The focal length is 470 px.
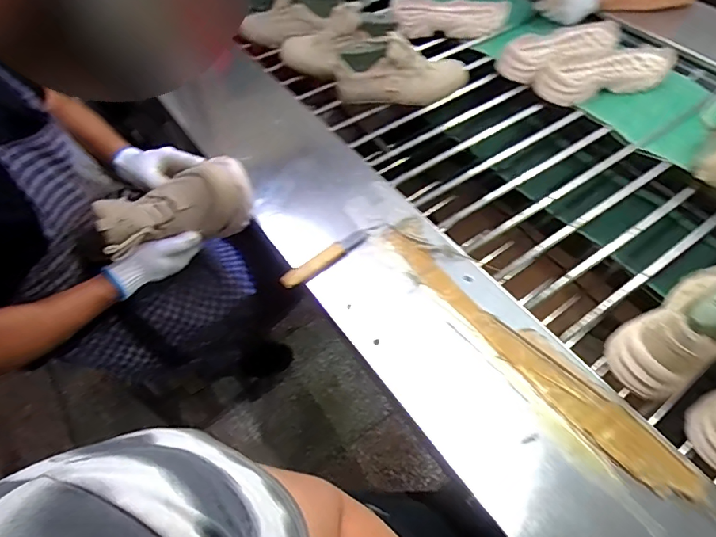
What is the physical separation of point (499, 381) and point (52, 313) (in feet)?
2.058

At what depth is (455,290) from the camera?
71.8cm

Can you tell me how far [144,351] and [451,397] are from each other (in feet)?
1.860

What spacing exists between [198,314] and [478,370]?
0.536 m

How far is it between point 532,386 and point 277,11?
42.61 inches

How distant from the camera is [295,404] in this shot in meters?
1.420

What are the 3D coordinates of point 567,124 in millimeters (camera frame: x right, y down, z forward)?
(466, -319, 1019)

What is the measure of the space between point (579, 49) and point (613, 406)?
0.928 metres

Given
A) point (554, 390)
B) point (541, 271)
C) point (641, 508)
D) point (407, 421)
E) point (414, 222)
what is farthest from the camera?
point (407, 421)

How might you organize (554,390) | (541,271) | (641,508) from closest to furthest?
1. (641,508)
2. (554,390)
3. (541,271)

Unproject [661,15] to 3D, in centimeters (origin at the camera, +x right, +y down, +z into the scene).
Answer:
(87.0, -72.4, 130.0)

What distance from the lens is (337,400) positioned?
1409mm

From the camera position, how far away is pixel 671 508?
0.523 meters

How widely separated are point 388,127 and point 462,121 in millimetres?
171

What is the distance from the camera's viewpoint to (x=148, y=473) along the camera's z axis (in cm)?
22.4

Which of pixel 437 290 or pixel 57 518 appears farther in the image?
pixel 437 290

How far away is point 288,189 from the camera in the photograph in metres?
0.896

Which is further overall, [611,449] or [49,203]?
[49,203]

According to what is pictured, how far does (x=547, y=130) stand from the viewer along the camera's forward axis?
3.356 feet

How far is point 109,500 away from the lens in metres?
0.202

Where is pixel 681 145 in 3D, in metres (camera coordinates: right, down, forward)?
(0.703, -0.267, 0.985)

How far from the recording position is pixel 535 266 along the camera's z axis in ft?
3.802

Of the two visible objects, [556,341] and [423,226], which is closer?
[556,341]
